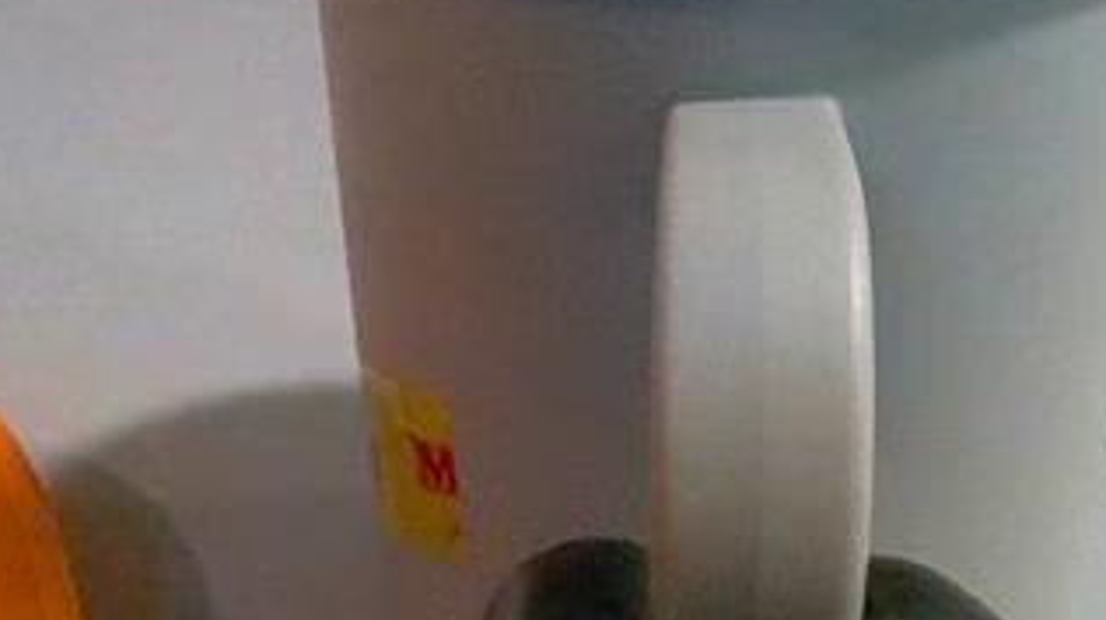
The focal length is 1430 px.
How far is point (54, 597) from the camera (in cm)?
16.1
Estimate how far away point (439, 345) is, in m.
0.127
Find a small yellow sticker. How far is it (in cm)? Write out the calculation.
Position in the image: (407, 467)
Endpoints: (405, 382), (427, 553)
Span in pixels = sqrt((427 - 405)^2 + (553 - 382)^2) = 172 px
Physical span: about 1.8 cm
Distance = focal length * physical span / span in pixels = 1430 * 1.8 / 172 = 15.0 cm
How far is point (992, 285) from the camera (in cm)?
11.3
